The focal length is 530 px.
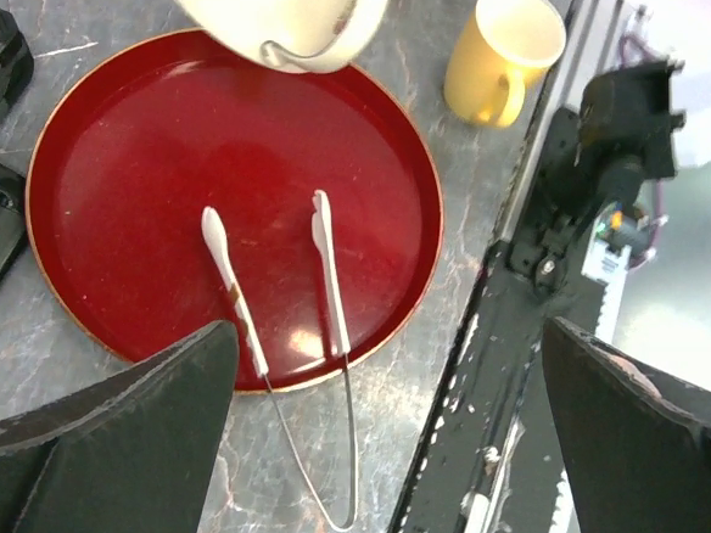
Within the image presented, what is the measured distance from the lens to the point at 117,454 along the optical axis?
0.087 m

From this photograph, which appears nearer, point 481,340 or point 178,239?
point 178,239

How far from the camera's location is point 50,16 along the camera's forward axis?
44.1 cm

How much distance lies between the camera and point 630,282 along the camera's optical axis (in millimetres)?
486

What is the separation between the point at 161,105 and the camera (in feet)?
1.424

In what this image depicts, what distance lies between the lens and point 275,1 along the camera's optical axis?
0.920ft

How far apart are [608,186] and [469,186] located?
127 mm

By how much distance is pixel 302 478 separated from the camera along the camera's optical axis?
0.371m

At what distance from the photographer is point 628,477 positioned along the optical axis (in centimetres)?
9.1

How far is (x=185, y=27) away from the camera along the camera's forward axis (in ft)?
1.526

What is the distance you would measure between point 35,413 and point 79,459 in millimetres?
18

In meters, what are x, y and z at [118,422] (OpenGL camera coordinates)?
(-0.038, -0.025, -0.088)

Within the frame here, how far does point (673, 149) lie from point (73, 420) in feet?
1.314

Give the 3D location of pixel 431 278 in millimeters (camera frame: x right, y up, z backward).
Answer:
(60, -9, -411)

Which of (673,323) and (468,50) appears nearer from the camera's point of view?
(468,50)

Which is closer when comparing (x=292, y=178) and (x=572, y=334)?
(x=572, y=334)

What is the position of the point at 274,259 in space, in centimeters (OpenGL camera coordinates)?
(-6.2, 0.5, -41.5)

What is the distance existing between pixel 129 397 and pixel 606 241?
49.0cm

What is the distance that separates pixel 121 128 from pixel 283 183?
0.129 metres

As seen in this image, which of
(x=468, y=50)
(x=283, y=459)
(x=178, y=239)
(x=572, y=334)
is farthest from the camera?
(x=468, y=50)

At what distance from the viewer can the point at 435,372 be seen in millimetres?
417

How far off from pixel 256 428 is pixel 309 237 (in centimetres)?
15.0

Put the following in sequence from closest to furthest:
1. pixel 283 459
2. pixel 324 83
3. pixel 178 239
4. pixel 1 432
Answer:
1. pixel 1 432
2. pixel 283 459
3. pixel 178 239
4. pixel 324 83
